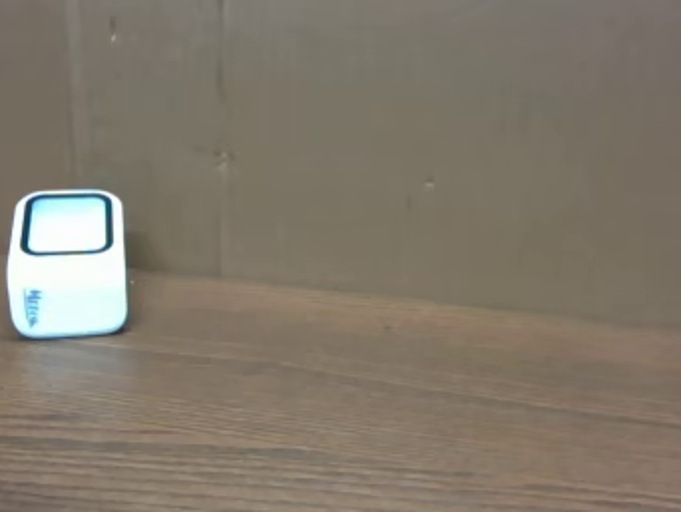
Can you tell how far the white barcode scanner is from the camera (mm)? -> 508 mm
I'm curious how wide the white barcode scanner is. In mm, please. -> 87 mm
